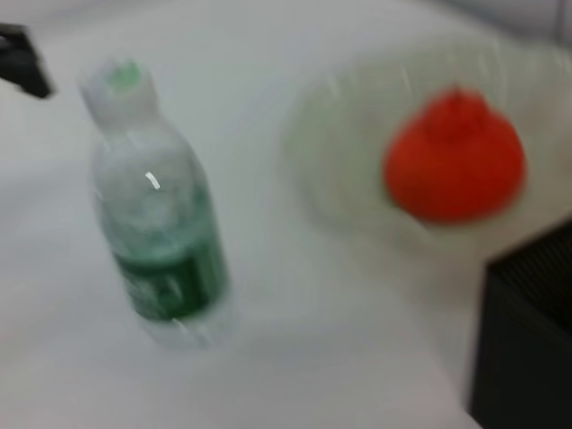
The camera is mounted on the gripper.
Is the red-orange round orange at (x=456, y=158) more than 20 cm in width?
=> No
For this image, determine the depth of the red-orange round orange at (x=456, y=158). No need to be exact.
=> Roughly 41 cm
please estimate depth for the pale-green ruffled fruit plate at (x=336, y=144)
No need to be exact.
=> Roughly 50 cm
